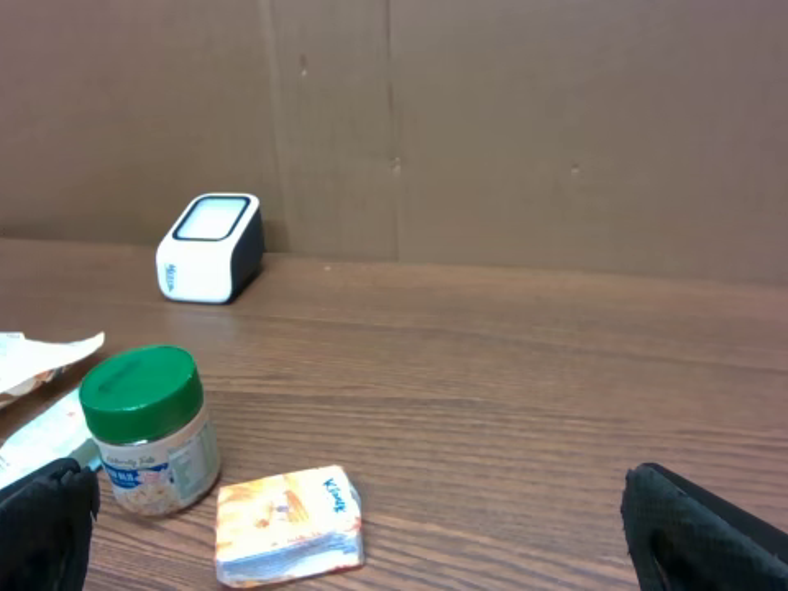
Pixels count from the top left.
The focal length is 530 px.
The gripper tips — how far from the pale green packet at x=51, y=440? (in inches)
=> 13.5
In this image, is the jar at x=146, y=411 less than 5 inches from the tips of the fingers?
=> no
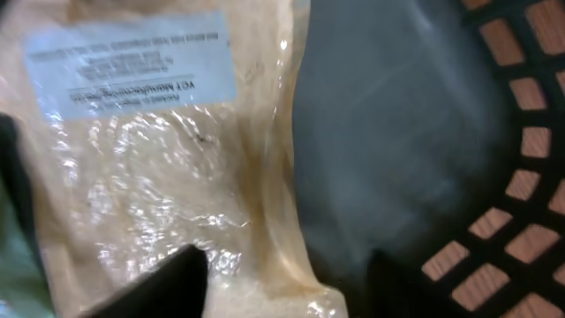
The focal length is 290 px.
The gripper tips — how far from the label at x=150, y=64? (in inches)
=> 4.8
